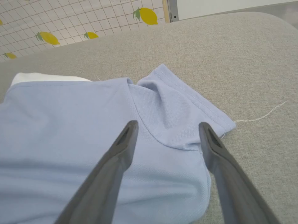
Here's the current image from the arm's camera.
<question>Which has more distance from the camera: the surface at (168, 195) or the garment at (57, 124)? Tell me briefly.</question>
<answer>The more distant is the garment at (57, 124).</answer>
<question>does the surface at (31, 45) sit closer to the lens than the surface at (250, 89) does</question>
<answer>no</answer>
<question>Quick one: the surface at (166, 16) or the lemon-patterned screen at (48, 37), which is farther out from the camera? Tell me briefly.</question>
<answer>I'd go with the lemon-patterned screen at (48, 37).</answer>
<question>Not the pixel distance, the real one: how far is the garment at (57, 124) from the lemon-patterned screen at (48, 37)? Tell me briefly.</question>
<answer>Best guess: 99.4 centimeters.</answer>
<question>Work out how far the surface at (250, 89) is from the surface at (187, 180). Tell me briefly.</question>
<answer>15.2 centimeters</answer>
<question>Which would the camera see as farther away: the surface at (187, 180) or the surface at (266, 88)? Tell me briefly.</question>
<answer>The surface at (266, 88).</answer>
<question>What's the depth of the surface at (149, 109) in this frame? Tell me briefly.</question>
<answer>About 19.3 centimeters.</answer>
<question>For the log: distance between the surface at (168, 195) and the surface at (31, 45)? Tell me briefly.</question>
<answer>Somewhere around 121.3 centimeters.</answer>
